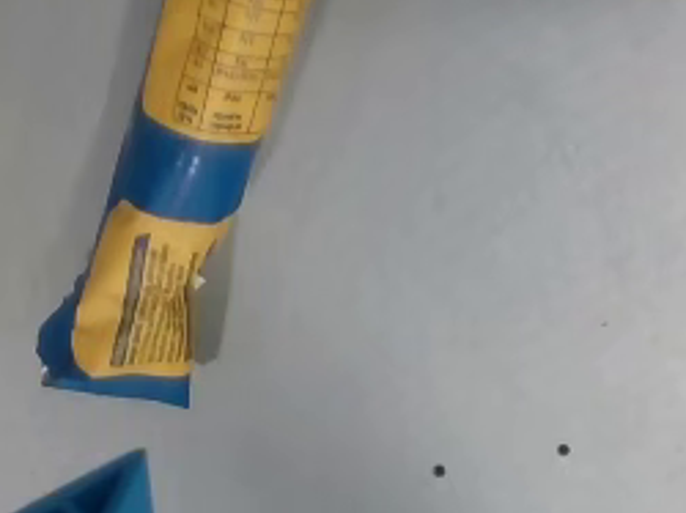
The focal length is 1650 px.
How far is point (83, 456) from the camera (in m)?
0.475
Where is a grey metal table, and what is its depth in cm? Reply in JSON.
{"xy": [519, 207], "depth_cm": 44.6}
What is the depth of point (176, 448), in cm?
47.5
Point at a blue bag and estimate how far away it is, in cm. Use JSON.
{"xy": [209, 91], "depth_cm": 39.5}
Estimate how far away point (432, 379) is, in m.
0.467
